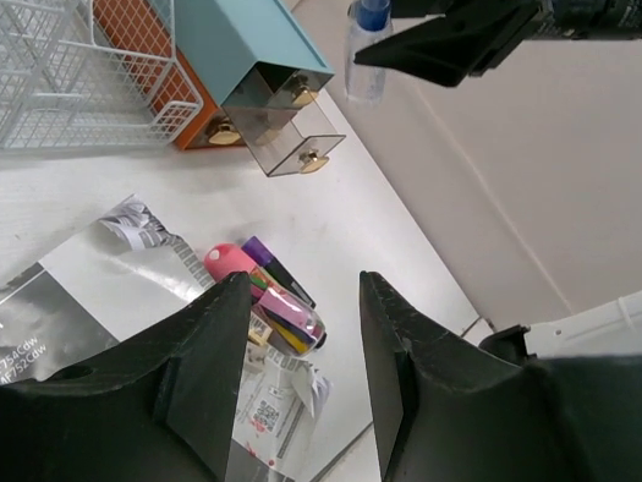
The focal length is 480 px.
Operator: Say which is nearer to the lens: point column 322, row 421 or point column 517, row 292.
a. point column 517, row 292
b. point column 322, row 421
Robot: b.
Operator: Would you say point column 40, row 125 is behind point column 527, row 335, depth-wise, from the camera's view?
a. Yes
b. No
Robot: b.
Operator: Which one is farther, camera-wise: point column 219, row 147 or point column 141, row 220?
a. point column 141, row 220
b. point column 219, row 147
Robot: b.
Operator: Looking at this photo, what's the depth of point column 398, row 273?
a. 1613 mm
b. 743 mm
c. 342 mm
Robot: b.
Operator: Not the pixel distance, the real one: how far is point column 219, row 147 from point column 517, row 292?
a. 569 mm
b. 1114 mm
Robot: a.
Operator: Not the pixel distance, the real one: how far is point column 398, row 273 from point column 40, row 125?
a. 513 mm
b. 261 mm
Robot: a.
